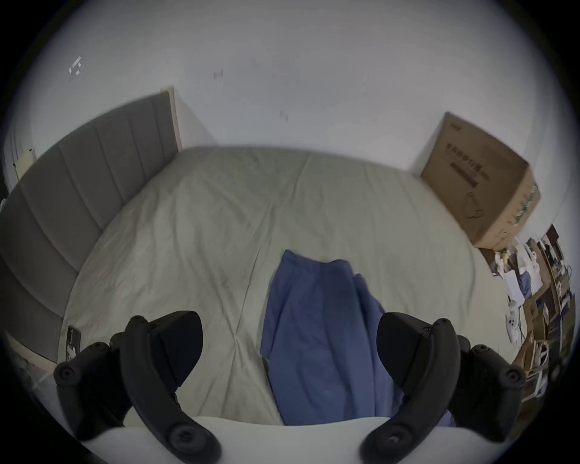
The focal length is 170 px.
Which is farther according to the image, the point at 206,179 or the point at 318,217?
the point at 206,179

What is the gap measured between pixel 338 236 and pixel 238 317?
293 millimetres

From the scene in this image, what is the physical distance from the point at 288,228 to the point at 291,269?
0.117 metres

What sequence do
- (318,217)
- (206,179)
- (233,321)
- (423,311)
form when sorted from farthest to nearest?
(206,179)
(318,217)
(423,311)
(233,321)

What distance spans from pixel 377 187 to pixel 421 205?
0.739 ft

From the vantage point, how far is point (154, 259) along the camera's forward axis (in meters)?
0.309

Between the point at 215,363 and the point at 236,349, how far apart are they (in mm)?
43

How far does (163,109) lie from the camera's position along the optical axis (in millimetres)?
521

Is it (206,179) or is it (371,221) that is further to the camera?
(206,179)

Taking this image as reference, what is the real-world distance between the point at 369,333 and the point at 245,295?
23.3cm

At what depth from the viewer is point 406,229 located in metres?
0.472

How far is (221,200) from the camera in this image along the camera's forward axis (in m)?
0.469

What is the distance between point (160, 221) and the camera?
38.8 cm

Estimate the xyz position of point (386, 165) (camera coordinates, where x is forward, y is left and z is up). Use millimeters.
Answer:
(852, -558, 389)

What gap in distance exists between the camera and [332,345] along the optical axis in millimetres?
241

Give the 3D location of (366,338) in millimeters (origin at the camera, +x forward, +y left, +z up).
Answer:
(239, -131, -182)

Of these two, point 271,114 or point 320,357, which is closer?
point 320,357

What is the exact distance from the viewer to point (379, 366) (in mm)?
210

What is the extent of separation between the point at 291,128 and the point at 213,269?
746 millimetres

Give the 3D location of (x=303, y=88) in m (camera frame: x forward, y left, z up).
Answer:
(0.599, -0.060, 0.657)

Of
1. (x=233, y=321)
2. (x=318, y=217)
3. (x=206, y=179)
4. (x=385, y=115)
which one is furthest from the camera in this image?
(x=385, y=115)

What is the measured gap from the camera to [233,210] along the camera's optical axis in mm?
444

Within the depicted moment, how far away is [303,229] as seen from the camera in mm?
420
